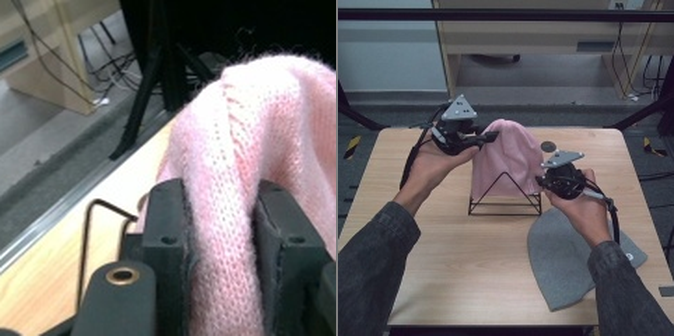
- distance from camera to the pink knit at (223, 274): 0.083 metres
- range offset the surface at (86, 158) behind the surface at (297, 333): 1.412 metres
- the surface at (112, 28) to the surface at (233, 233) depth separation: 2.230 metres
